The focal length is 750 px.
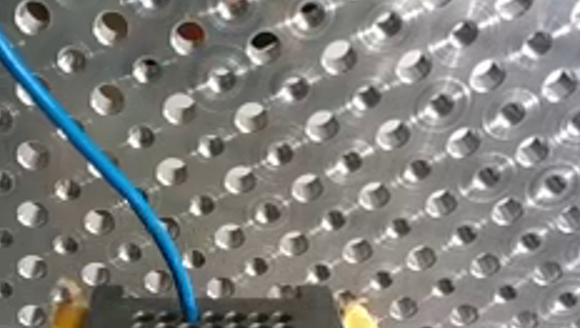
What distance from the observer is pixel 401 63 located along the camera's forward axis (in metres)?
0.21

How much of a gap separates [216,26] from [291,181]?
5.1cm

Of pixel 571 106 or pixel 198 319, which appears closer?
pixel 198 319

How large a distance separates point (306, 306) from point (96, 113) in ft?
0.36

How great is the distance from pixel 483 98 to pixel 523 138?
0.02 metres

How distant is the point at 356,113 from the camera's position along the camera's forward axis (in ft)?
0.70

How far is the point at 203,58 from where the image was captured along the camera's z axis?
0.659 ft

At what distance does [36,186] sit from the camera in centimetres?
21.4

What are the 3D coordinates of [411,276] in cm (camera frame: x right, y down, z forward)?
(3.8, 3.6, 24.2)

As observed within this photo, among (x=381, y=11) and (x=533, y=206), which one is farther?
(x=533, y=206)

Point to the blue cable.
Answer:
[53,111]

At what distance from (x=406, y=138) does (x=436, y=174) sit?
0.049 feet

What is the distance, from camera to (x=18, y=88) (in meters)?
0.20

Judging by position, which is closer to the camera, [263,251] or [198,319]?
[198,319]

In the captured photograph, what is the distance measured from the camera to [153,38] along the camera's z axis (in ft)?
0.65

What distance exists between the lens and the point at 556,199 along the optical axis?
23.2cm

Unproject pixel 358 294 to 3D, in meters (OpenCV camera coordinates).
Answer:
(0.022, 0.042, 0.243)

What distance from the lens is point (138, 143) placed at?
0.21 metres
